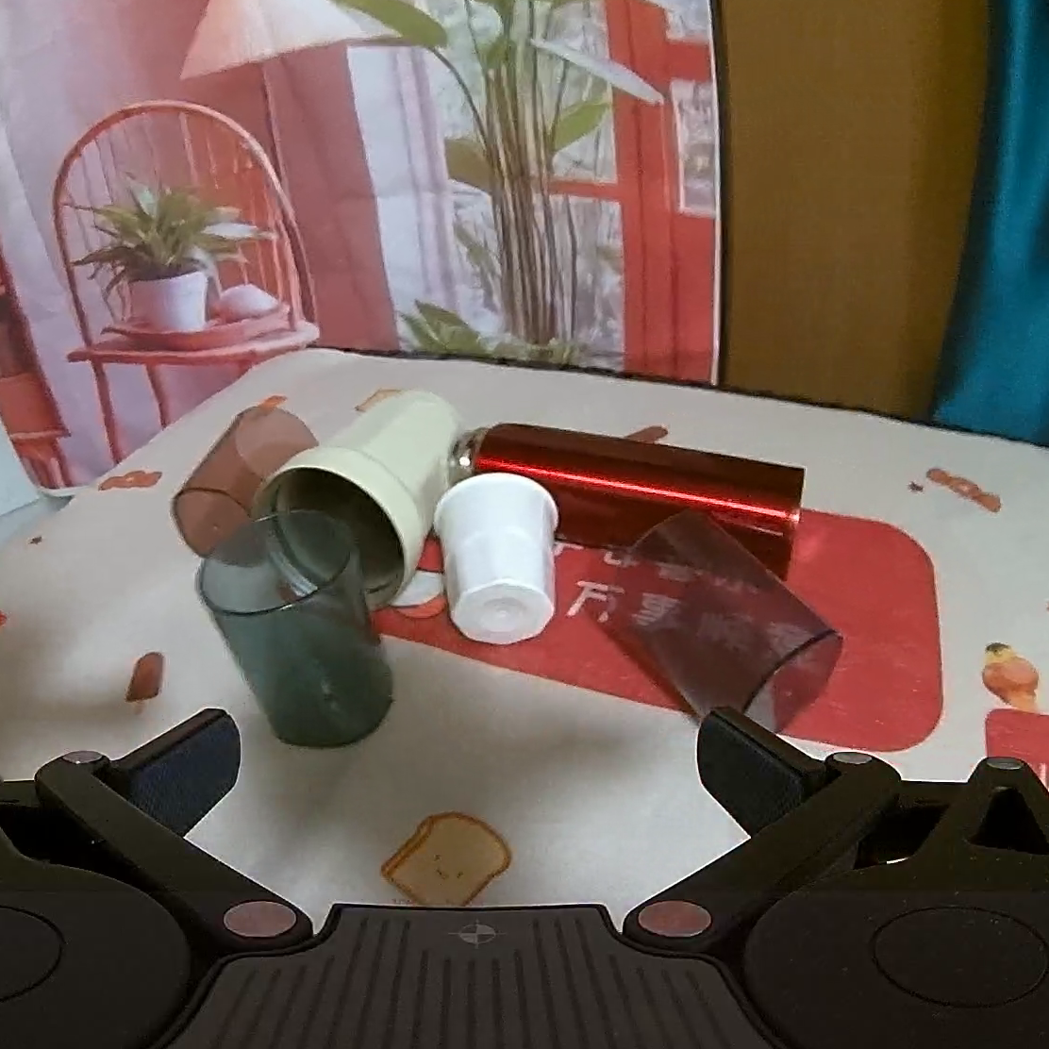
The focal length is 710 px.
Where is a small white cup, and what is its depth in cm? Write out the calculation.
Pixel: (496, 563)
Opposite edges: (496, 474), (496, 644)
Size in the image = 644 - 474 = 170 px
Real size: about 8.5 cm
Depth = focal length * real size / size in the image = 710 * 8.5 / 170 = 35.5 cm
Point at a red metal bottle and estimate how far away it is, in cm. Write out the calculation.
Pixel: (644, 487)
Opposite edges: (618, 548), (635, 438)
Size in the image = sqrt((635 - 618)^2 + (548 - 438)^2) = 111 px
Real size: about 6.0 cm
Depth = focal length * real size / size in the image = 710 * 6.0 / 111 = 38.4 cm
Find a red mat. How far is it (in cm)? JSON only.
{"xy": [869, 604], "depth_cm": 33.8}
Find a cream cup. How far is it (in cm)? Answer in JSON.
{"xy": [361, 481], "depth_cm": 33.0}
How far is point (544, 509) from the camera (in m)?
0.356
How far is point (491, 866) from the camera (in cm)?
25.8
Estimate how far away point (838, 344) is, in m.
0.585
